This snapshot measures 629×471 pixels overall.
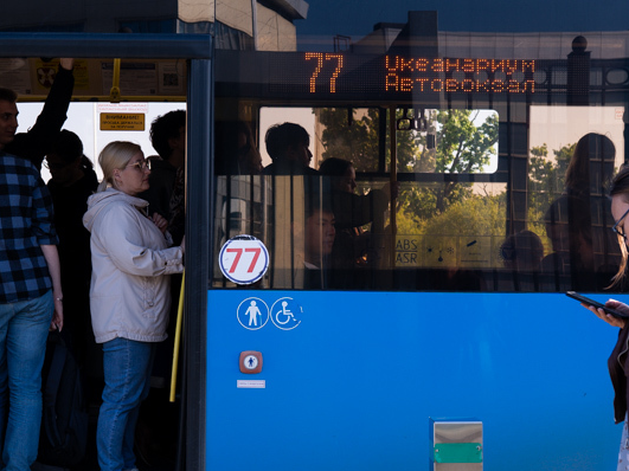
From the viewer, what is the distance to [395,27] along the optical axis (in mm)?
5316

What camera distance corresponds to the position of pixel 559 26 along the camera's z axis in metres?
5.34

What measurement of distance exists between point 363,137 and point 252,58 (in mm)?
589

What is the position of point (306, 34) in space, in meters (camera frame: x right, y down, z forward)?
(-0.04, -0.86, 5.29)

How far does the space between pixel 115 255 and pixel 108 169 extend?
0.47 meters

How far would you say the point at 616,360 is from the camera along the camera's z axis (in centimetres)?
371

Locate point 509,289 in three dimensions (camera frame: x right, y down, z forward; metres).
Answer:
(0.83, 0.23, 5.28)

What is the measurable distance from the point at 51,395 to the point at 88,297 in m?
0.67

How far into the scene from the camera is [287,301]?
206 inches

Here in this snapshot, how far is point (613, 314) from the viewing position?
3775mm

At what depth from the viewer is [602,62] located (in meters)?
5.33

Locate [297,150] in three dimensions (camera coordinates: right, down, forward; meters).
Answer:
(-0.07, -0.36, 5.26)

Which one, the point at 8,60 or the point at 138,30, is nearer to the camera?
the point at 138,30

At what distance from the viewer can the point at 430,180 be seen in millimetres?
5258

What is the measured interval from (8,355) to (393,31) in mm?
2386

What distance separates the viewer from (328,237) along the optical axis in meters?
5.25

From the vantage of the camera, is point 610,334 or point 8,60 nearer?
point 610,334

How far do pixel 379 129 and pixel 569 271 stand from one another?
1013mm

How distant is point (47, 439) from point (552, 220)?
2837mm

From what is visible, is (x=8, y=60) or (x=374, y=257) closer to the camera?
(x=374, y=257)

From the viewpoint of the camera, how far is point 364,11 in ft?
17.5
